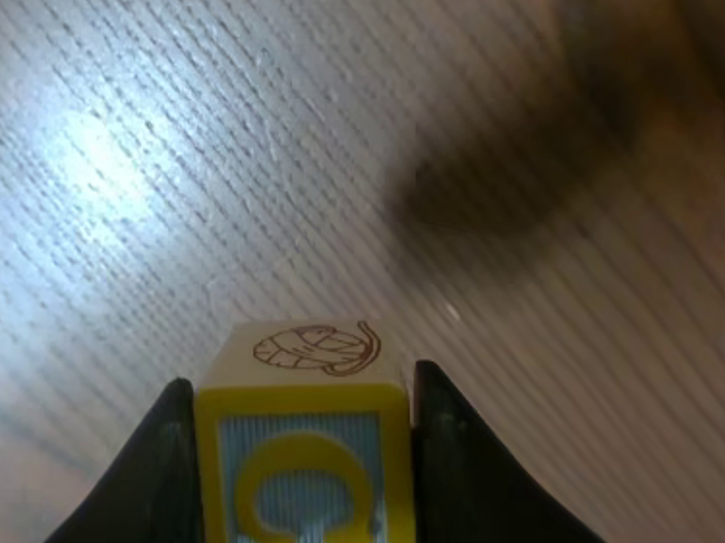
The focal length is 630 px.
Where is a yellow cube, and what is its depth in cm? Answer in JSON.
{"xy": [302, 414], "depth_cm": 8.2}
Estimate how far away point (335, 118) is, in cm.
14.2
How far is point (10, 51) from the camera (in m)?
0.152
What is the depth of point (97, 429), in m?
0.194
